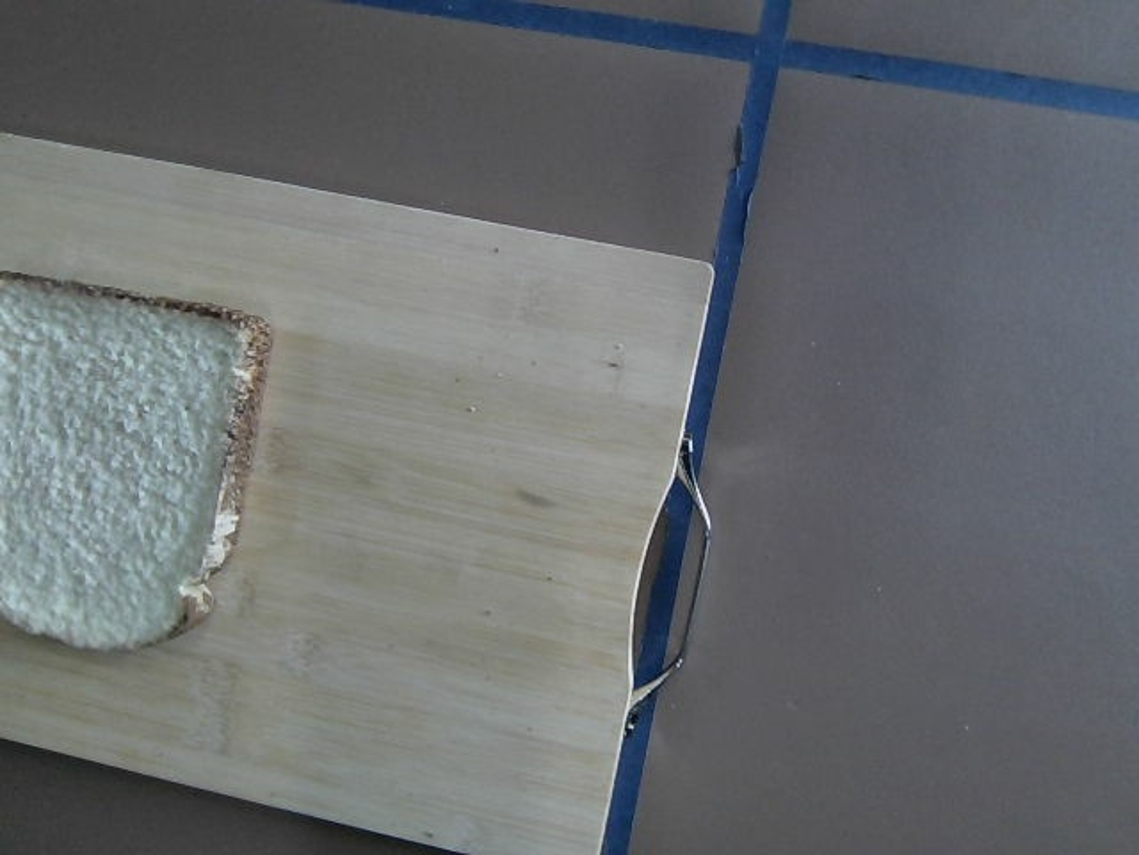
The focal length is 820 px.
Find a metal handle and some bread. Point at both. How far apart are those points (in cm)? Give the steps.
Metal handle: pixel (686, 476), depth ≈ 31.8 cm
Bread: pixel (129, 390), depth ≈ 32.2 cm
Difference across the image ≈ 22.0 cm
Depth difference = 32.2 - 31.8 = 0.4 cm
Total distance = √(difference across the image² + depth difference²) = √(22.0² + 0.4²) = 22.0 cm
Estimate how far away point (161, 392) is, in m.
0.323
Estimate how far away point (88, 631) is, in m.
0.328
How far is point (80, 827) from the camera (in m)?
0.344
